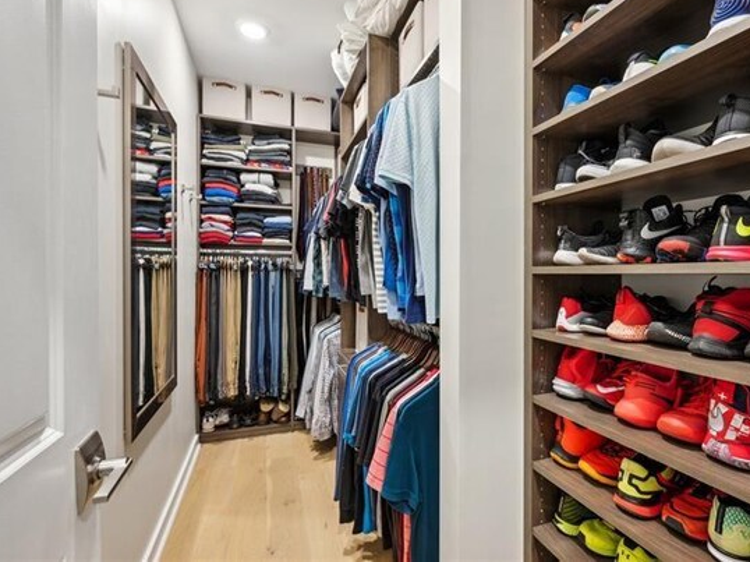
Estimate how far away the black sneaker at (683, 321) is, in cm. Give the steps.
Edges: (714, 276), (667, 347)
Physical size across the view ≈ 18.2 cm
Apparent size = √((714 - 667)² + (347 - 276)²) = 85 px
Focal length ≈ 390 px
Depth = focal length · physical size / apparent size = 390 · 18.2 / 85 = 83.5 cm
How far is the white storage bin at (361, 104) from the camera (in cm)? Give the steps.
Edges: (365, 81), (354, 133)
Physical size across the view ≈ 28.0 cm
Apparent size = √((365 - 354)² + (133 - 81)²) = 53 px
Depth = focal length · physical size / apparent size = 390 · 28.0 / 53 = 206.0 cm
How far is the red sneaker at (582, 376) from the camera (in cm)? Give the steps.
Edges: (589, 350), (572, 400)
Physical size across the view ≈ 14.4 cm
Apparent size = √((589 - 572)² + (400 - 350)²) = 53 px
Depth = focal length · physical size / apparent size = 390 · 14.4 / 53 = 106.0 cm
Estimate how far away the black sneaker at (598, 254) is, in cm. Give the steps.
Edges: (578, 256), (617, 253)
Physical size across the view ≈ 9.7 cm
Apparent size = √((617 - 578)² + (256 - 253)²) = 39 px
Depth = focal length · physical size / apparent size = 390 · 9.7 / 39 = 97.0 cm
